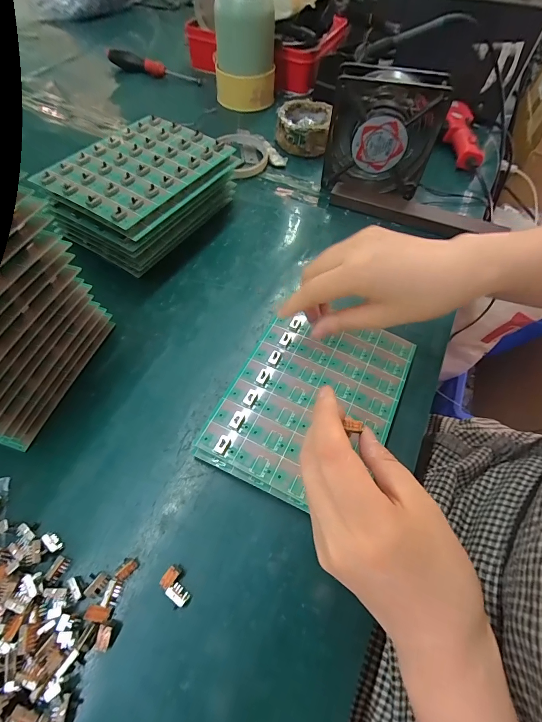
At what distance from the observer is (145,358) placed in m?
0.30

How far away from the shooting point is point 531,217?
665 mm

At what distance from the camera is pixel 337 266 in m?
0.23

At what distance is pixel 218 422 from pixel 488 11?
633mm

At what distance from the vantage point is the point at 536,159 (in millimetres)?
705

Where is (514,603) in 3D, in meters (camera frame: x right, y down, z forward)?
(0.134, 0.134, 0.187)

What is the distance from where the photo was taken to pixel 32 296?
22.9 cm

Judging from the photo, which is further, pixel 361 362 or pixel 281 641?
pixel 361 362

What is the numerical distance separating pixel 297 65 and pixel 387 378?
568 millimetres

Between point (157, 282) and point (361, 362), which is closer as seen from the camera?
point (361, 362)

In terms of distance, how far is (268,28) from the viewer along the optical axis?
495mm

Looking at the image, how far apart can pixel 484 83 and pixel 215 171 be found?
18.10 inches

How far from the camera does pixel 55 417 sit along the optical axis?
0.871 feet

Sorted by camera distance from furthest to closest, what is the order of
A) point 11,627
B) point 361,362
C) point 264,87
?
point 264,87
point 361,362
point 11,627

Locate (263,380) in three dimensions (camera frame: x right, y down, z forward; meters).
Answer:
(-0.006, 0.016, 0.272)

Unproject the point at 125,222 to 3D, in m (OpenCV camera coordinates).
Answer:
(-0.128, -0.122, 0.299)

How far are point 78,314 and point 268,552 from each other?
0.755 feet

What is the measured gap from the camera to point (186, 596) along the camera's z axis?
206 millimetres

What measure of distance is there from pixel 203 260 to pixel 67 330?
0.514 feet

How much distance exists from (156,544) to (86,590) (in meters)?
0.04

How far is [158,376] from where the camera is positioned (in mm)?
288

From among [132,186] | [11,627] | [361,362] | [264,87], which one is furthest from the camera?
[264,87]

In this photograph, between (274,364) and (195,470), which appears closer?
(195,470)
